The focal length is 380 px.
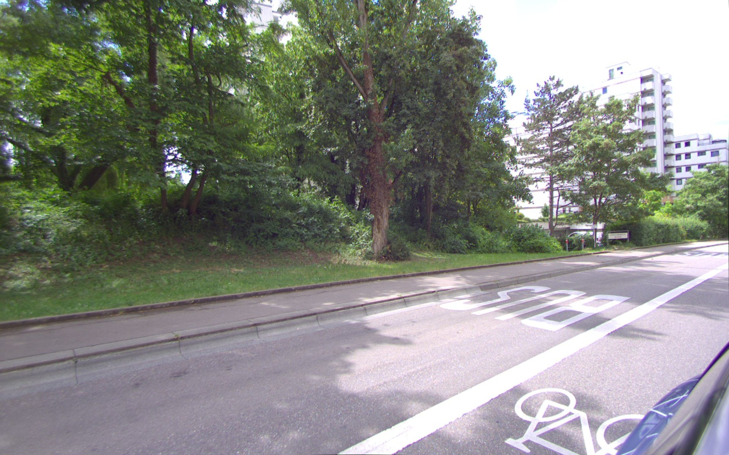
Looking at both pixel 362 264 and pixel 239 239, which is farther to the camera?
pixel 239 239

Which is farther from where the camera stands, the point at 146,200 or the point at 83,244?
the point at 146,200

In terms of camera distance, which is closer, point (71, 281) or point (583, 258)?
point (71, 281)

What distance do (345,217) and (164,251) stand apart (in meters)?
7.78

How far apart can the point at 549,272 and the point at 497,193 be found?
42.6 ft

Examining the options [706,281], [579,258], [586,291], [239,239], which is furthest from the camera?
[579,258]

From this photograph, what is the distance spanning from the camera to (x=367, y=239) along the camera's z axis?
15471 mm

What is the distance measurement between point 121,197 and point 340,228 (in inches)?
311

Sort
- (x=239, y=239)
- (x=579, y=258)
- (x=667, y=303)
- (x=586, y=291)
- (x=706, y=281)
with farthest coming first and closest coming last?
(x=579, y=258), (x=239, y=239), (x=706, y=281), (x=586, y=291), (x=667, y=303)

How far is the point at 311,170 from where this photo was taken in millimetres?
20273

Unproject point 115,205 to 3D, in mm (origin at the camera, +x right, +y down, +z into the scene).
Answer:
(-8490, -580, 13097)

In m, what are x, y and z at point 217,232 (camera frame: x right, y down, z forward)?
(-5.00, 0.31, 13.24)

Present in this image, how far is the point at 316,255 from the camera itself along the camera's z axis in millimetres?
13199

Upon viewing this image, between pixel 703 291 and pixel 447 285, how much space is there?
18.8 feet

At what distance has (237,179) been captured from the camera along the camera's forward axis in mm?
10811

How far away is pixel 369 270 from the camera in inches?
410

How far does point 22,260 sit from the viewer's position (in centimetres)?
914

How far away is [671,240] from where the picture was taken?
28.8m

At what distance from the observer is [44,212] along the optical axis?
11.3m

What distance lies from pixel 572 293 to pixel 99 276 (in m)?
10.9

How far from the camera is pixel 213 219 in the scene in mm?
13999

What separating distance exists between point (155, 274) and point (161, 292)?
9.46ft

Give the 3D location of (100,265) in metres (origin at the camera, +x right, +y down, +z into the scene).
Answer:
(-6.67, 1.05, 9.71)
